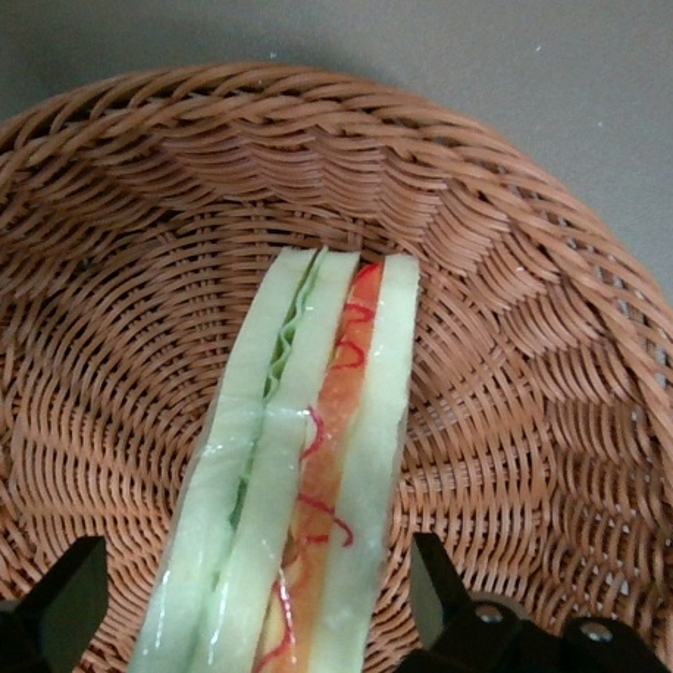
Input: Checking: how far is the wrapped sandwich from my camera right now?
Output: 12.9 cm
